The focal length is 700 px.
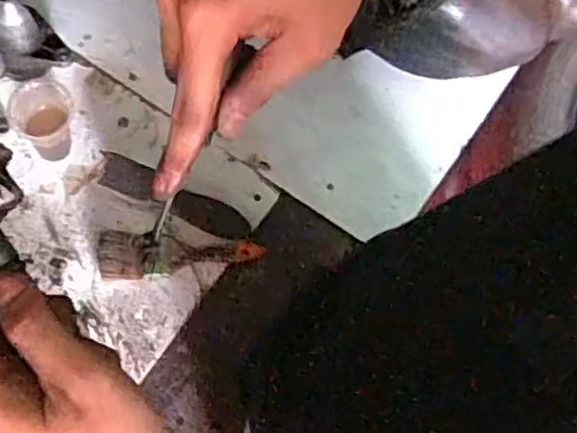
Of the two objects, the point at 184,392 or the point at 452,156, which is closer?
the point at 184,392

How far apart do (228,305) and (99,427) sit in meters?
0.52

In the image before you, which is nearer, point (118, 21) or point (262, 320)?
point (262, 320)

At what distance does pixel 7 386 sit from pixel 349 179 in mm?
602

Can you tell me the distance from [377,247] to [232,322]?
179mm

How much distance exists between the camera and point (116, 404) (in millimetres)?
254

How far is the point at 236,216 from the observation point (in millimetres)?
784

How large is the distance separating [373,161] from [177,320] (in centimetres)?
28.7

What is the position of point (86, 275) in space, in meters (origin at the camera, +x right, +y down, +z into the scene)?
(-0.220, 0.064, 0.746)

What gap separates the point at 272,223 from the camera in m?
0.79

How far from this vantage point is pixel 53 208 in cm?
77.4

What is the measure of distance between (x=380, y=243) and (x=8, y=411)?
58.8cm

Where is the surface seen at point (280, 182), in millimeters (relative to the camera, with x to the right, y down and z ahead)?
(-10, -39, 805)

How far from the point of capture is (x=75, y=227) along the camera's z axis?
768 mm

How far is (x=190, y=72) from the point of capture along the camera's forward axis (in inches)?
12.06

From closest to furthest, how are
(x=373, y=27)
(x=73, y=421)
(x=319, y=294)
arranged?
(x=73, y=421), (x=373, y=27), (x=319, y=294)

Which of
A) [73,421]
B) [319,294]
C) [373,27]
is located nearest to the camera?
[73,421]

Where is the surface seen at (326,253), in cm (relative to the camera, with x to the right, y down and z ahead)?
(4.0, 4.1, 79.0)

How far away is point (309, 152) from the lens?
820mm

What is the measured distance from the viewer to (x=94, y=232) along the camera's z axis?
76.2 cm

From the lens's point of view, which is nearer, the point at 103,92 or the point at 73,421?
the point at 73,421

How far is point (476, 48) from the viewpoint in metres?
0.75

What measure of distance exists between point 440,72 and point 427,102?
0.229ft
